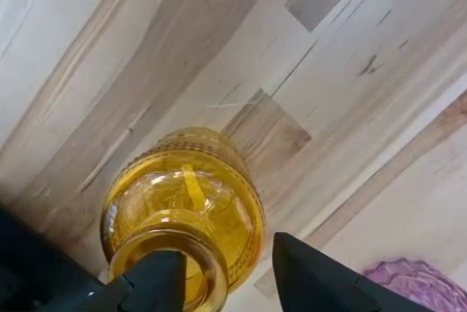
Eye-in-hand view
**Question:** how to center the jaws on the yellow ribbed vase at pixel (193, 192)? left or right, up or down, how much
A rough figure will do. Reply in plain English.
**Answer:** The move is 14 millimetres left and 15 millimetres up.

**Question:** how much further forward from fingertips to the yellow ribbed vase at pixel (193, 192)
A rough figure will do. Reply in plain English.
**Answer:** Roughly 11 millimetres.

